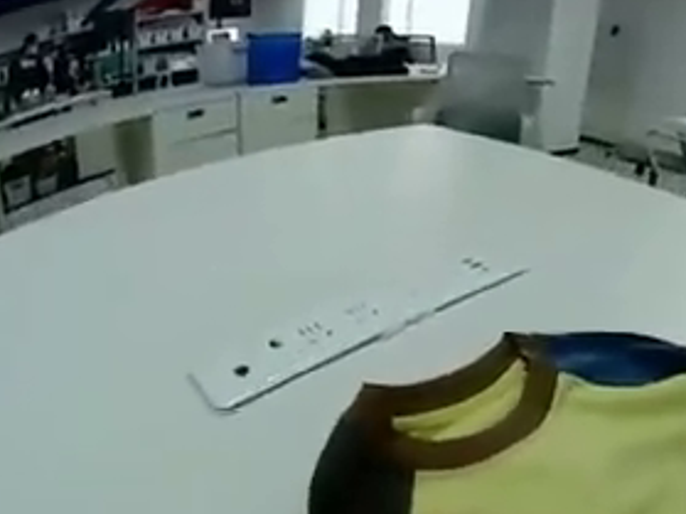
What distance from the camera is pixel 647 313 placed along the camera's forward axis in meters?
0.365

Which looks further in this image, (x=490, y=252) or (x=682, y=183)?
(x=682, y=183)

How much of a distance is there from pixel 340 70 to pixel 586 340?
252.7 centimetres

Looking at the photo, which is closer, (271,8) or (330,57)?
(330,57)

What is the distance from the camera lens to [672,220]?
580 millimetres

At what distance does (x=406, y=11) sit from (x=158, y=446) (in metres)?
6.240

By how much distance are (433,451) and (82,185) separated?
183.56 inches

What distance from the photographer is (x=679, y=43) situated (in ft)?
12.412

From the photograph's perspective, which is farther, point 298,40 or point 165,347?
point 298,40

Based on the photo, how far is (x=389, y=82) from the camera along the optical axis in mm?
2704

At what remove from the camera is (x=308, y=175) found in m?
0.758

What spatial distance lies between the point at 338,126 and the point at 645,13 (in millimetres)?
3476

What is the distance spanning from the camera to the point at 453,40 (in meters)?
5.237

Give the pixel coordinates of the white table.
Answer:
[20, 399]

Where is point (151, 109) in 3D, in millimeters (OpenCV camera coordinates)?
(-836, -629, 2025)

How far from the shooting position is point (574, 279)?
42.7 cm

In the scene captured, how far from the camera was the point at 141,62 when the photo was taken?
540.4cm

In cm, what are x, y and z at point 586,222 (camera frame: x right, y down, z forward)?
(28.0, -4.7, 56.0)

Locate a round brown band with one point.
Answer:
[451,419]
